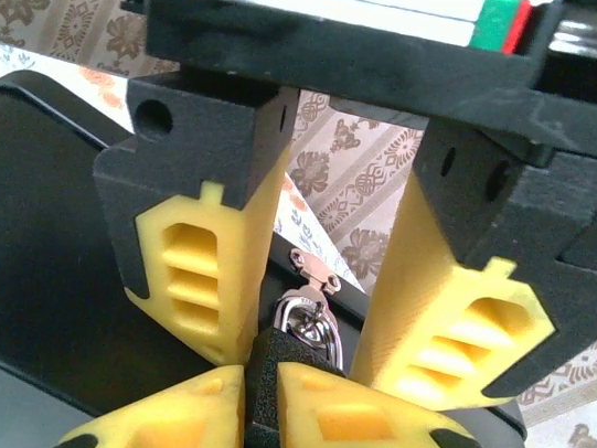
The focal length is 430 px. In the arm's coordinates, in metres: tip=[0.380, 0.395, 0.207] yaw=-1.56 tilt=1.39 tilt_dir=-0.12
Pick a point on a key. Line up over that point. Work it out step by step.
Key: pixel (262, 430)
Going straight down, the gripper lands at: (261, 384)
Error right in the image ≈ 0.001 m
Error up in the image ≈ -0.009 m
Image right, in the arm's axes = (cos(yaw), sin(yaw)) = (cos(-1.56), sin(-1.56)) = (0.011, -1.000)
Image up, in the arm's axes = (-sin(yaw), cos(yaw)) = (1.000, 0.011)
Move = error right · image right + error up · image up = 0.001 · (0.011, -1.000) + (-0.009) · (1.000, 0.011) = (-0.009, -0.001) m
Target = tip + move = (0.380, 0.395) + (-0.009, -0.001) = (0.371, 0.394) m
Length of the move = √((-0.009)² + (-0.001)²) = 0.009 m
Lined up to begin with (within 0.02 m)? 0.009 < 0.02, so yes
